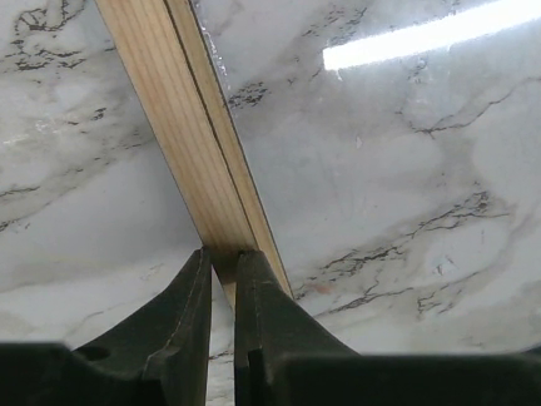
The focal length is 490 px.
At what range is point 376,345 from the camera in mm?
212

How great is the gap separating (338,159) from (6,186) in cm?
10.4

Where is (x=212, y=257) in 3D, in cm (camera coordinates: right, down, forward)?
(-1.7, 1.6, 14.7)

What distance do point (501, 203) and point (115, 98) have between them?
0.463ft

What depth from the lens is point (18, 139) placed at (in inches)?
5.49

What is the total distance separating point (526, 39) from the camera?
0.154 metres

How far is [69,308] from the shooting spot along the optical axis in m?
0.172

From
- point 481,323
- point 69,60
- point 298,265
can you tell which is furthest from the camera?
point 481,323

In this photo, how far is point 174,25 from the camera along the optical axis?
0.382 feet

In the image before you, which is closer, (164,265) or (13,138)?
(13,138)

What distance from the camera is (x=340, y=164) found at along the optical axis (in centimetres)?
16.4

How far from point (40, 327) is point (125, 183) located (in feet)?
0.221

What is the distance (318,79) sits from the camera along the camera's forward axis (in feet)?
0.485

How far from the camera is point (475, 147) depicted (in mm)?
170

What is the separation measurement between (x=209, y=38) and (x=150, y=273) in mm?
83

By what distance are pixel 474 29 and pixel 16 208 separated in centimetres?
15.1

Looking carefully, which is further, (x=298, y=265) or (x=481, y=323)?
(x=481, y=323)

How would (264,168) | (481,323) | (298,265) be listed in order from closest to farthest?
(264,168), (298,265), (481,323)

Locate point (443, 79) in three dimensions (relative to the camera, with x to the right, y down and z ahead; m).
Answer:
(0.054, -0.039, 0.155)

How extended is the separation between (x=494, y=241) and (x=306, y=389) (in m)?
0.182

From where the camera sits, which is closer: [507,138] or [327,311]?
[507,138]

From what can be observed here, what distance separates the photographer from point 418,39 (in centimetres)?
14.7

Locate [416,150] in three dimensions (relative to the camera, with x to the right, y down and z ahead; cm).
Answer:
(4.9, -1.7, 16.7)
